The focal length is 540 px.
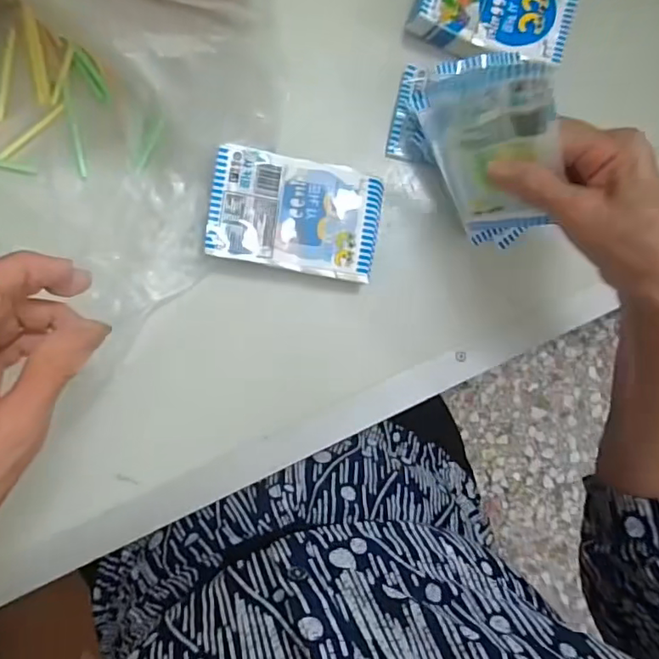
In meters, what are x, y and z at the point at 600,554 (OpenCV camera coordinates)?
(0.188, 0.155, 0.372)

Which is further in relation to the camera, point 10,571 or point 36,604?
point 36,604

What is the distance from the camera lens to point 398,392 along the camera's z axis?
38.3 centimetres

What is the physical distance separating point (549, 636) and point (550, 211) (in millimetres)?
218

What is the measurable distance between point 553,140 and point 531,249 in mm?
108

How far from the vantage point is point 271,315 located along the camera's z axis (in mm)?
382

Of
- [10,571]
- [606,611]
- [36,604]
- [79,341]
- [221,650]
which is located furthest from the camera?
[36,604]

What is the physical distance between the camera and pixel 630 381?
1.064ft

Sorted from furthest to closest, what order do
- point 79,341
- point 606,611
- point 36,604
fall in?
point 36,604
point 606,611
point 79,341

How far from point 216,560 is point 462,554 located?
16.8 centimetres

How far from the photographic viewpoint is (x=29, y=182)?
349 millimetres

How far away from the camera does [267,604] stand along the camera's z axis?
0.973ft

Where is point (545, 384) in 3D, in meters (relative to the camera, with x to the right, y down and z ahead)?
(0.430, 0.109, 1.070)

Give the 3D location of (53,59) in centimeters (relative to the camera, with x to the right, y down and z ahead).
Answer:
(-18.3, -17.9, 35.6)

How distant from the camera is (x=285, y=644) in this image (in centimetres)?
27.3

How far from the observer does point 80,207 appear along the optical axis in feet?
1.16

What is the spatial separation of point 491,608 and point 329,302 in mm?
211

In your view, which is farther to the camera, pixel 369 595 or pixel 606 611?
pixel 606 611

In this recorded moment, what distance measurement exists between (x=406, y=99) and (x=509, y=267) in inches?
5.53

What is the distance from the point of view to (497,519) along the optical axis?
103.8 cm

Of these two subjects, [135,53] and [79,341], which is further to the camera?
[135,53]

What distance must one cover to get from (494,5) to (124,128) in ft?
0.88

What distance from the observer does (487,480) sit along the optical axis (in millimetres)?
1046
